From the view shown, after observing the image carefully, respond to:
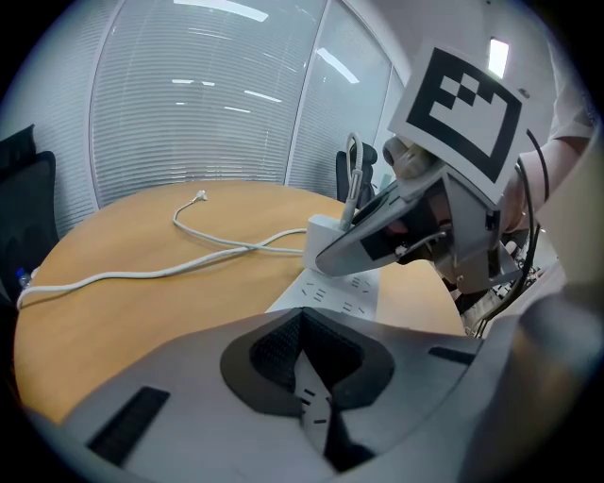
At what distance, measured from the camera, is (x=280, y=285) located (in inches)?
6.11

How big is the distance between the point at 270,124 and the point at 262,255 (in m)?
0.795

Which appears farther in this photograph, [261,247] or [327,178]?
[327,178]

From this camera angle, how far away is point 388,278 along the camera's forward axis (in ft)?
0.668

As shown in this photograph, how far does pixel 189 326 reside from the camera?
8.9 cm

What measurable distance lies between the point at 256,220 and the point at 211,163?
1.837 ft

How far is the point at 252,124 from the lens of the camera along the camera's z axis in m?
0.592

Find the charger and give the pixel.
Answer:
(325, 236)

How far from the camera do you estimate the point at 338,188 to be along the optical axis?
3.038 ft

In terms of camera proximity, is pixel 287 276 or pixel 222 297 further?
pixel 287 276

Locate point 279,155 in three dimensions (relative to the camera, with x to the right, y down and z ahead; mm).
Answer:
(-130, -511, 787)

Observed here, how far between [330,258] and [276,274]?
7.9cm

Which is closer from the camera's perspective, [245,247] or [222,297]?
[222,297]

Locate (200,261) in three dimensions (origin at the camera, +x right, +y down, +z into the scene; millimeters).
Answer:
(-123, 28, 152)

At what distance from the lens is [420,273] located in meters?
0.234

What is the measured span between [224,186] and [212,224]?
36.7 cm

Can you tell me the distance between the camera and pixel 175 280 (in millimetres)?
123

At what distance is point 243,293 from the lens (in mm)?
134
